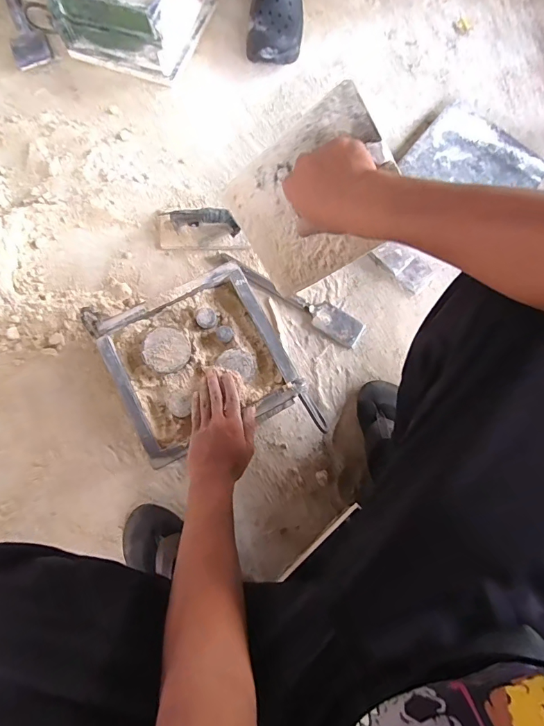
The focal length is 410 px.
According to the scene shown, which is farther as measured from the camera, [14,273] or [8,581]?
[14,273]

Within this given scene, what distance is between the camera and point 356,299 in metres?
0.768

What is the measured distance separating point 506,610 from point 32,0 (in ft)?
4.300

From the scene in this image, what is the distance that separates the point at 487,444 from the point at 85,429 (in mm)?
616

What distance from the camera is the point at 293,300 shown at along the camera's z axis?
2.467 ft

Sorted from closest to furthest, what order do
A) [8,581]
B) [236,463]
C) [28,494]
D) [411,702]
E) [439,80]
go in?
[411,702]
[8,581]
[236,463]
[28,494]
[439,80]

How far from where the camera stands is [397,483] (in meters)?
0.346

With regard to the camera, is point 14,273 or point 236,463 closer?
point 236,463

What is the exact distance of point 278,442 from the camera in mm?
709

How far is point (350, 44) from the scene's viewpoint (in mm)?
873

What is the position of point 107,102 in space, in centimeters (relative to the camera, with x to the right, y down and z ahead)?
(-33.8, -53.4, 83.0)

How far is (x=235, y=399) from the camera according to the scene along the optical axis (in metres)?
0.578

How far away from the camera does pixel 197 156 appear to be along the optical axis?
820mm

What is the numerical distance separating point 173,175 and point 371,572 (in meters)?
0.779

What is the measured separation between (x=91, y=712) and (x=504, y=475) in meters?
0.360

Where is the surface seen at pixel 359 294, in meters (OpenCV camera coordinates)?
(0.167, -0.130, 0.770)

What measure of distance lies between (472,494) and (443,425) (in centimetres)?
6.1

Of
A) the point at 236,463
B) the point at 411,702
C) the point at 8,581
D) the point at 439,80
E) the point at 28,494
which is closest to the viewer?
the point at 411,702

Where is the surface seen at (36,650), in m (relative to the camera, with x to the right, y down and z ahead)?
(-0.169, 0.207, 0.291)

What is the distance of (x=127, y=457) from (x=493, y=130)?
932 mm

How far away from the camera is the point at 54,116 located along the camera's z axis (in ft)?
2.732

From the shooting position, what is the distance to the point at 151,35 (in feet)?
2.440

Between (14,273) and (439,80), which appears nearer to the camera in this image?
(14,273)
